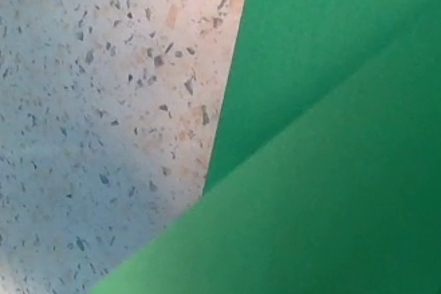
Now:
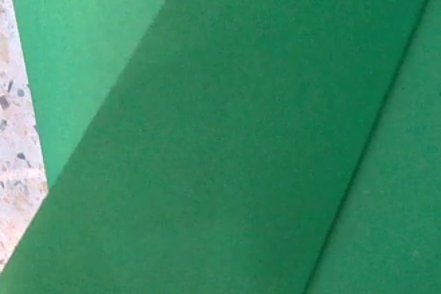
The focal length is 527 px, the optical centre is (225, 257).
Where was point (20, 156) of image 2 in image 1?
[162, 108]
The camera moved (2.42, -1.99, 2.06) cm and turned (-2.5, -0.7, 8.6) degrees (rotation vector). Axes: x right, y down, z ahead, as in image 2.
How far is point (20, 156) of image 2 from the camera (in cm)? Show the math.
Same point in image 1: (162, 108)
Lens distortion: small
With the camera's turn undone = (162, 108) rotated by (2.5, 0.7, -8.6) degrees = (144, 94)
Parallax in x = 144 - 20 = 124 px
Pixels from centre = 144 - 225 = -81 px
Depth = (focal length × move right - pixels from centre × move ahead) / parallax = (527 × 2.42 - (-81) × 2.06) / 124 = (1275.34 - (-166.86)) / 124 = 1442.2 / 124 = 11.6 cm
